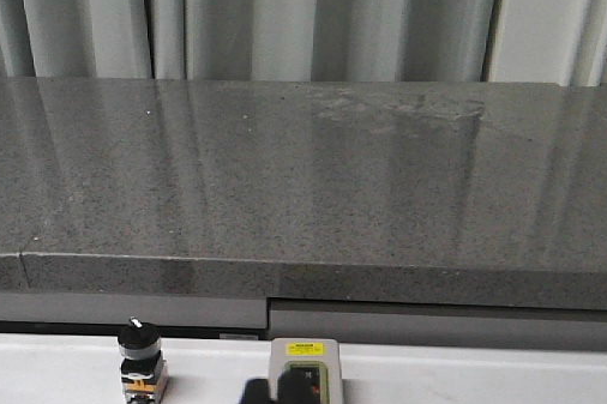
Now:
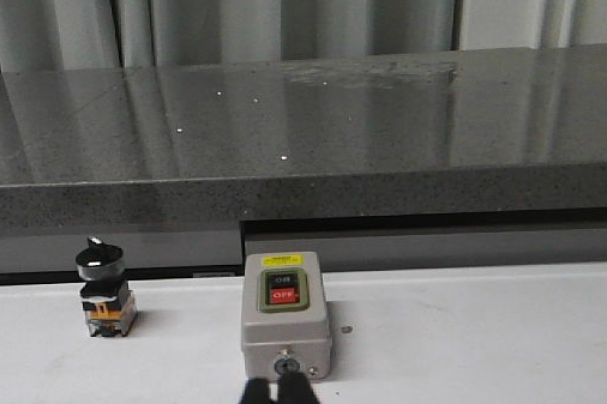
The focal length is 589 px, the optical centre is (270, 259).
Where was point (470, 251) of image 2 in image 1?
[480, 334]
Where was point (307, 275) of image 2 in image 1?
[328, 368]
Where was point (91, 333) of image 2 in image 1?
[127, 401]
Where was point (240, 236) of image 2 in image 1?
[266, 305]
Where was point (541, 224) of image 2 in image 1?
[549, 317]
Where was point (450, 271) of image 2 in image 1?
[460, 352]
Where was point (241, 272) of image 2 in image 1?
[265, 339]
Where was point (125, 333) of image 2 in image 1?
[158, 402]
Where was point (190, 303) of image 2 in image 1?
[217, 371]
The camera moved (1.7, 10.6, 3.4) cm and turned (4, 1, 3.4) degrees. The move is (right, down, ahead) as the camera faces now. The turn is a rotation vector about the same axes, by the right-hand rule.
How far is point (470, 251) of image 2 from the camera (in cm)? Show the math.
In image 1: (480, 334)
Lens distortion: small
Corrected for the turn = (480, 334) rotated by (-4, -1, -3.4) degrees = (476, 363)
Disparity in y = 363 - 251 = 112 px
Pixels from centre = 363 - 259 = 104 px
Depth = (focal length * move down - pixels from centre * move ahead) / disparity = (589 * 10.6 - 104 * 3.4) / 112 = (6243.4 - 353.6) / 112 = 5889.8 / 112 = 52.6 cm
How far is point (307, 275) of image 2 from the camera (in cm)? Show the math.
In image 1: (328, 368)
Lens distortion: small
Corrected for the turn = (328, 368) rotated by (-4, -1, -3.4) degrees = (326, 408)
Disparity in y = 408 - 275 = 133 px
Pixels from centre = 408 - 259 = 149 px
Depth = (focal length * move down - pixels from centre * move ahead) / disparity = (589 * 10.6 - 149 * 3.4) / 133 = (6243.4 - 506.6) / 133 = 5736.8 / 133 = 43.1 cm
